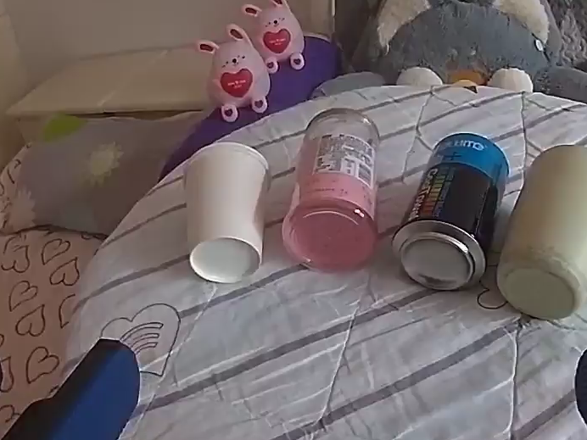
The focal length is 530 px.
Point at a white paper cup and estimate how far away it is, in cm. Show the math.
Pixel: (229, 174)
Edges: (218, 282), (229, 142)
Size in pixels = sqrt((229 - 218)^2 + (282 - 142)^2) = 140 px
Physical size ≈ 10.9 cm
Distance from the camera = focal length * physical size / size in pixels = 530 * 10.9 / 140 = 41.3 cm
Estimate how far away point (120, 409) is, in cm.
9.8
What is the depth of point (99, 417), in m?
0.088
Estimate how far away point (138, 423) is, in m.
0.285
